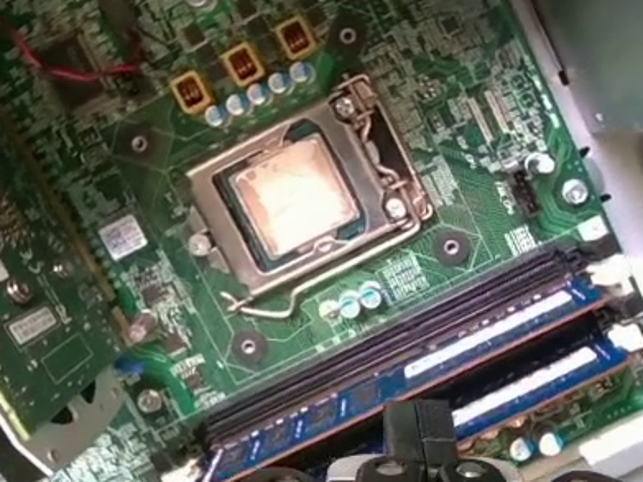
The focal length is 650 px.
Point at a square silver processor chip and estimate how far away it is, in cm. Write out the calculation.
Position in the image: (293, 194)
Edge pixels: (249, 219), (339, 174)
Span in the image = sqrt((339 - 249)^2 + (219 - 174)^2) = 101 px
Physical span: about 3.2 cm
Distance from the camera = focal length * physical span / span in the image = 650 * 3.2 / 101 = 20.6 cm
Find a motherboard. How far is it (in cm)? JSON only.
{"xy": [227, 178], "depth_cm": 20.6}
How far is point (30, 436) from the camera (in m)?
0.148
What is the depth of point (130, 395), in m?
0.220
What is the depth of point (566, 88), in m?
0.215
